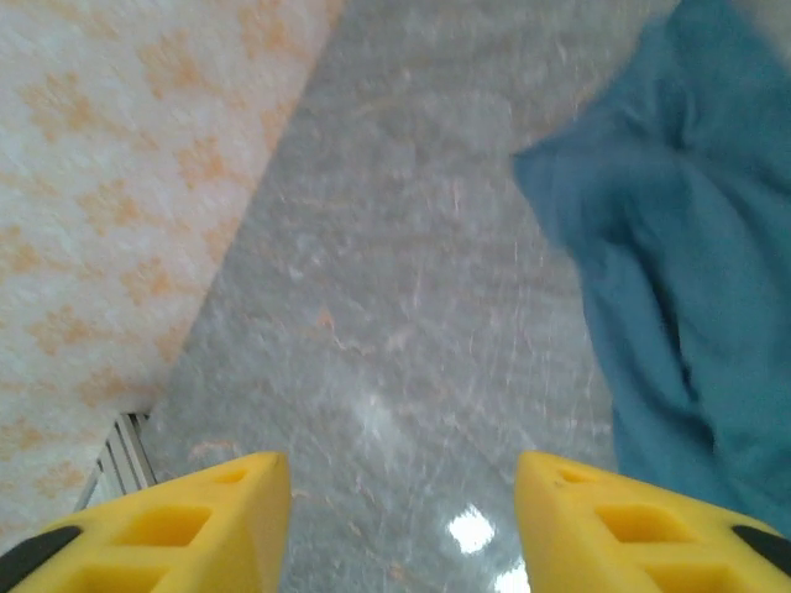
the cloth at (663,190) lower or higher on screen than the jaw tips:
higher
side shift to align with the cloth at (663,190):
right: 4.5 inches
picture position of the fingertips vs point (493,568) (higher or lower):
higher
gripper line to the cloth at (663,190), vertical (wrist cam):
up: 0.8 inches
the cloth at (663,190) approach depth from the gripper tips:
5.5 inches
